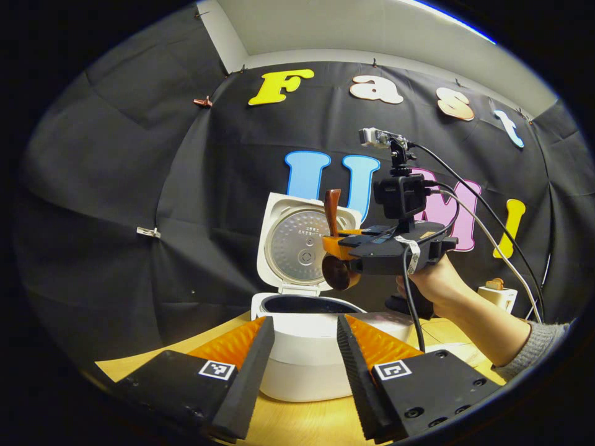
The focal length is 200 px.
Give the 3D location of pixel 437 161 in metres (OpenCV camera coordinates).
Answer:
(0.512, -0.261, 0.565)

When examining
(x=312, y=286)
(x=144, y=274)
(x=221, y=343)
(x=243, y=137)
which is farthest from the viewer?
(x=243, y=137)

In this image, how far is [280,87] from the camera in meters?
0.71

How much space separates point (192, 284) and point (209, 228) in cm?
27.2

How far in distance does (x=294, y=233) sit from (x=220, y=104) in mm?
857

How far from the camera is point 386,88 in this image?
0.61 m

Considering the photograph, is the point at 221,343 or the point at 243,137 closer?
the point at 221,343

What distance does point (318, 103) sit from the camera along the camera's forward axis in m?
0.67

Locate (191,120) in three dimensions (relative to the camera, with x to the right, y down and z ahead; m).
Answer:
(-0.490, -0.534, 0.699)

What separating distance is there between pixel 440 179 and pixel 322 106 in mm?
552

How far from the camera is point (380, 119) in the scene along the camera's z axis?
618 millimetres

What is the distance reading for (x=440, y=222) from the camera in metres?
0.56

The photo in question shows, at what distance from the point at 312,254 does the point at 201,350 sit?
403 mm

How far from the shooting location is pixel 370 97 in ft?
2.06

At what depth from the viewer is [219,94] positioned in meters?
0.78

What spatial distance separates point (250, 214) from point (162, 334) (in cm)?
65.4

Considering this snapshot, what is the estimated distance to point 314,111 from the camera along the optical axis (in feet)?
2.21

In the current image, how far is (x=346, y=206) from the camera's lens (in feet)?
2.09

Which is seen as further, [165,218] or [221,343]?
[165,218]

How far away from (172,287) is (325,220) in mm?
639

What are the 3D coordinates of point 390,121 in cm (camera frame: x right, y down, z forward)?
(35.2, -44.7, 60.9)

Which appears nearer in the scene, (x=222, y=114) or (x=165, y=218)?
(x=165, y=218)

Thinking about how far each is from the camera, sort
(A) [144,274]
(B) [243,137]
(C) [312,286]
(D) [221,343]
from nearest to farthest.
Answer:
(D) [221,343] → (C) [312,286] → (A) [144,274] → (B) [243,137]
